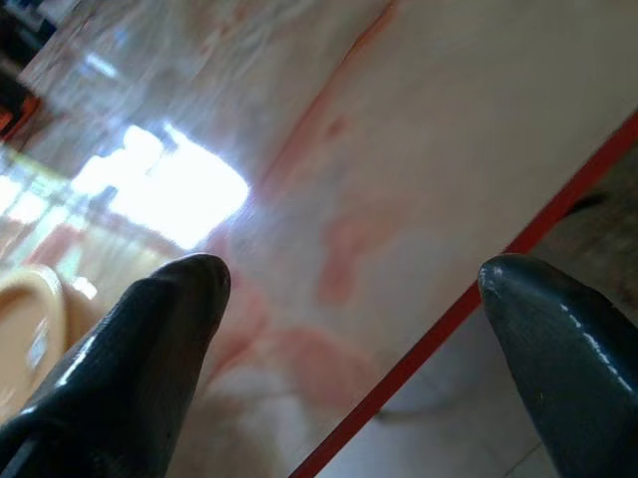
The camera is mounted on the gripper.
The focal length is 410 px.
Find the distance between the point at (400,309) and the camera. About 141 mm
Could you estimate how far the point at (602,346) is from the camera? About 63 mm
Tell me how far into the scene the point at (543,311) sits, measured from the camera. About 76 mm
